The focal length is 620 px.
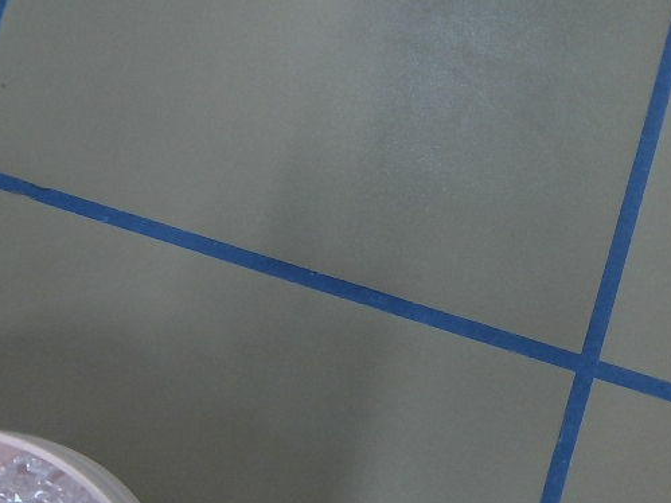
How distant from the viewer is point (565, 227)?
0.361 metres

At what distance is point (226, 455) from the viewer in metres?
0.348

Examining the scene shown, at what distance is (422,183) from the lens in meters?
0.368

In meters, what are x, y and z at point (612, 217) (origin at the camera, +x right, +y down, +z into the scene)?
(0.160, -0.020, 0.362)

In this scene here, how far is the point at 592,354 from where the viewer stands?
35.1 cm

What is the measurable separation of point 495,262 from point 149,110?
226 mm

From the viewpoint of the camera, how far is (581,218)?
0.362 metres

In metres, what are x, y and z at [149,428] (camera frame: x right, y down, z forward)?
(-0.106, 0.101, 0.351)

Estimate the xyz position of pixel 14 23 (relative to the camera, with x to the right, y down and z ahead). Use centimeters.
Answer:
(-20.4, -14.5, 39.1)

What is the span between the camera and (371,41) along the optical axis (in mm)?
382

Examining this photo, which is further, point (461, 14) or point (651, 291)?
point (461, 14)

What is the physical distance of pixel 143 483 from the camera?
1.137ft

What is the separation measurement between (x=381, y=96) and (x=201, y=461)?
0.238 metres

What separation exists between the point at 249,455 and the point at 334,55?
9.50 inches

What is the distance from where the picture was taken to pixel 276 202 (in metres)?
0.369

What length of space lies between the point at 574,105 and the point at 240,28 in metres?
0.208

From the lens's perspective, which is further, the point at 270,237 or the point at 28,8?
the point at 28,8

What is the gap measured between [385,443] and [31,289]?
0.225 metres

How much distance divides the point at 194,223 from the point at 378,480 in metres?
0.181

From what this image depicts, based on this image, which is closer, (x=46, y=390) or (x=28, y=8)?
(x=46, y=390)

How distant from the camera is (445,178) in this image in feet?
1.207
